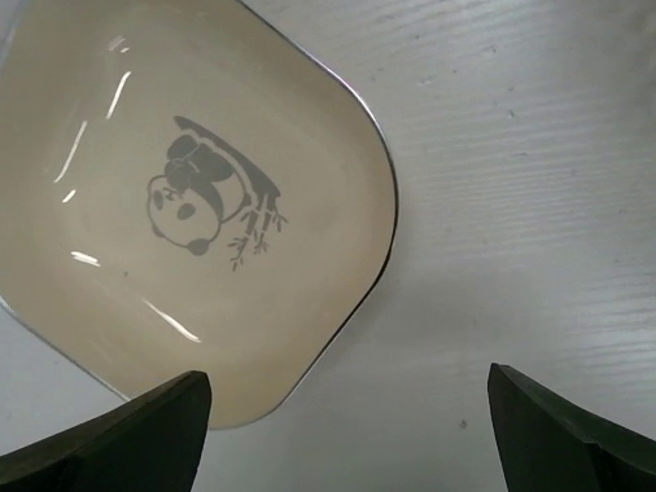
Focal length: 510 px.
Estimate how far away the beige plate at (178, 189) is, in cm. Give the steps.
True size ≈ 15.5 cm
Edges: (0, 66), (345, 320)
Size in pixels = √((345 - 0)² + (320 - 66)²) = 428 px
Distance from the camera = focal length · true size / size in pixels = 510 · 15.5 / 428 = 18.5 cm
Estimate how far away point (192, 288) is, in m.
0.216
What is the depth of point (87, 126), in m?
0.202
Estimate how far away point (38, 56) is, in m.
0.187
